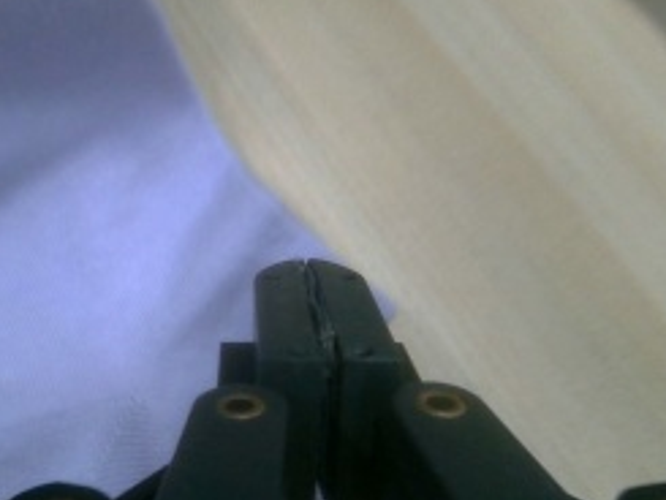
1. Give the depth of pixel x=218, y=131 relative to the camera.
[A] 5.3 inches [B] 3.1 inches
A
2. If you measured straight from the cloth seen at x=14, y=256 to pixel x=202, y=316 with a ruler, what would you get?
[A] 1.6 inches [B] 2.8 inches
A
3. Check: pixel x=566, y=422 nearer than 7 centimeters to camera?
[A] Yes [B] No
B
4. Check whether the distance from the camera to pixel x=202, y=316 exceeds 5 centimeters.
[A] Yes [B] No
A
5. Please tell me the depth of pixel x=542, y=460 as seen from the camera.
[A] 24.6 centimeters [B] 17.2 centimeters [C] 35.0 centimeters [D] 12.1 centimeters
D
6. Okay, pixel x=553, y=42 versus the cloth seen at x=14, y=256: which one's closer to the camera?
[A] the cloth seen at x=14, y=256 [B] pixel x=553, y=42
A
